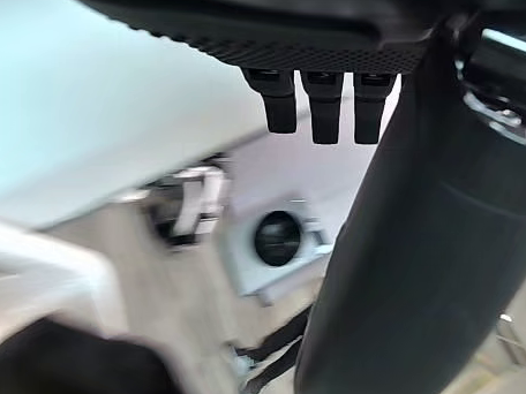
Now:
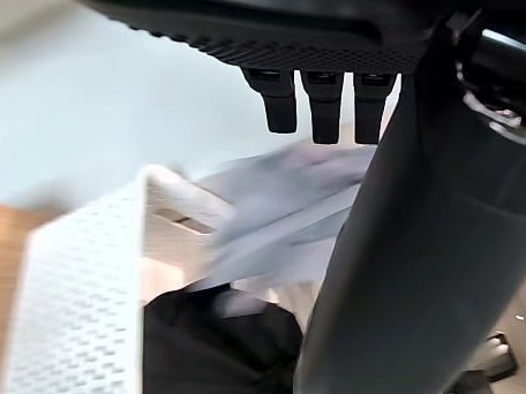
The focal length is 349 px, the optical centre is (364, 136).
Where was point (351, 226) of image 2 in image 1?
on the gripper
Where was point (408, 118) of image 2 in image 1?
on the gripper
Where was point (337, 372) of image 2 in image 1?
on the gripper
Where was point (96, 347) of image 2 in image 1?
out of view
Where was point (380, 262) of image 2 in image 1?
on the gripper
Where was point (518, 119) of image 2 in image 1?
on the gripper
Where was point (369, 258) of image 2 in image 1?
on the gripper
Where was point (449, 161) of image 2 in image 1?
on the gripper
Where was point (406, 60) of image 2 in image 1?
on the gripper
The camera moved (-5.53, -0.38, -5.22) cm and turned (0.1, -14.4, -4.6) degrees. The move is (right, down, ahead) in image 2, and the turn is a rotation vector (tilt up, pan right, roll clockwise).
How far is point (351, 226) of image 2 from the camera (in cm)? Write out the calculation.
In image 1: it moves with the camera, so can't triangulate
Depth by eye ≈ 9.6 cm
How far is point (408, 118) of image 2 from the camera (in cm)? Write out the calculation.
In image 1: it moves with the camera, so can't triangulate
Depth by eye ≈ 7.7 cm
